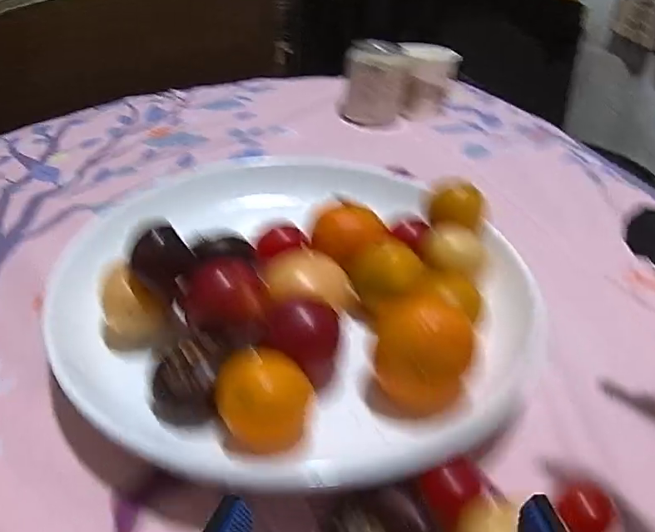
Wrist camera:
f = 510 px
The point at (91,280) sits 26 cm from the camera.
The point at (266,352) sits 20 cm from the camera.
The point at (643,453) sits 20 cm from the camera.
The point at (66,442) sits 20 cm from the camera.
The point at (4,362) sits 24 cm from the camera.
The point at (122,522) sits 17 cm from the camera.
